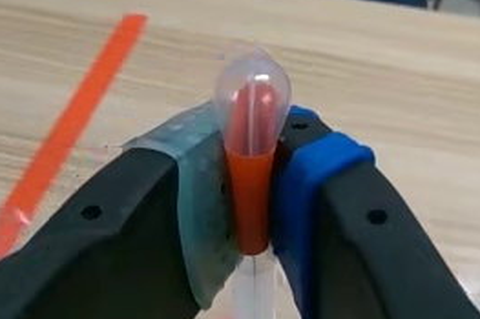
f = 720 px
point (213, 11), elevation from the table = 0cm
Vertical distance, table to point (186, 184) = 26cm
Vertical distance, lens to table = 34cm
